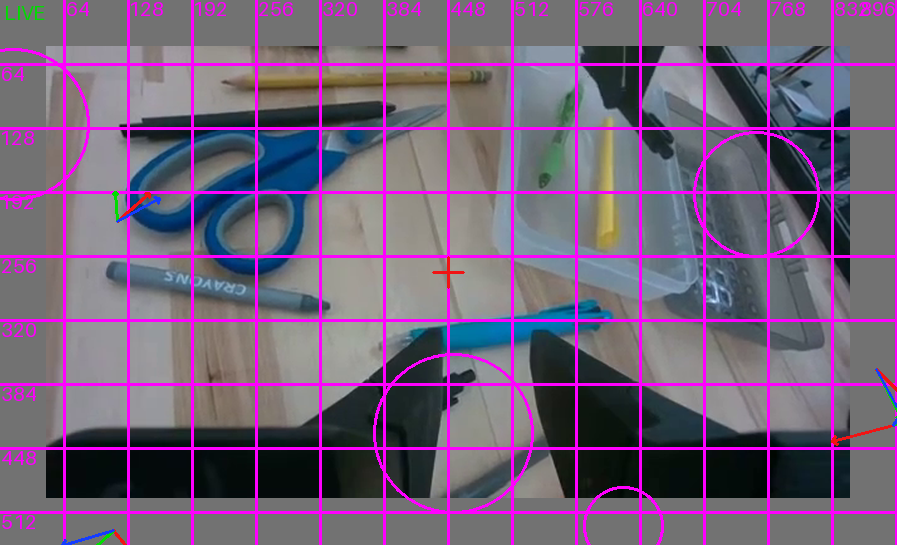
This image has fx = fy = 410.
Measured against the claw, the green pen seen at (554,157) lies right.
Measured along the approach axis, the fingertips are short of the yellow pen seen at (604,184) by 21 cm.
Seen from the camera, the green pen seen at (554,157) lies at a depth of 29 cm.
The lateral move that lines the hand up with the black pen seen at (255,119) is 11 cm to the left.
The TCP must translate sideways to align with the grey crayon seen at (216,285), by 11 cm to the left.
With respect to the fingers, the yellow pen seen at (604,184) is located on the right.
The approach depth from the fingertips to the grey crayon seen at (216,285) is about 7 cm.
